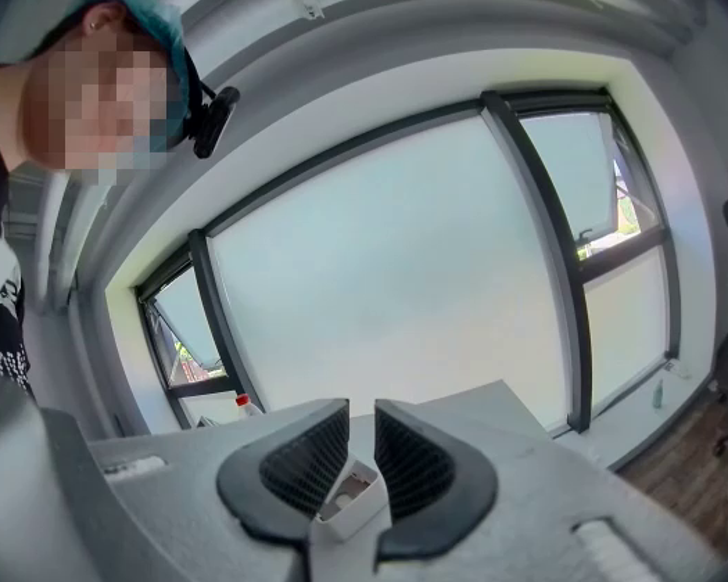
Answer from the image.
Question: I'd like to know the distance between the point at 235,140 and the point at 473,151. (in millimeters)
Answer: around 996 mm

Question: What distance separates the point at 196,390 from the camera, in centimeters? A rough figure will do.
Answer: around 107 cm

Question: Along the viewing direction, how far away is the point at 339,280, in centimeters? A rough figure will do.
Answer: around 94 cm

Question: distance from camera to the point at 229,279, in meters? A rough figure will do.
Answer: around 1.07 m

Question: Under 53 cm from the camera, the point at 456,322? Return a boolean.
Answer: false

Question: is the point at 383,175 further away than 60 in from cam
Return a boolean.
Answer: false

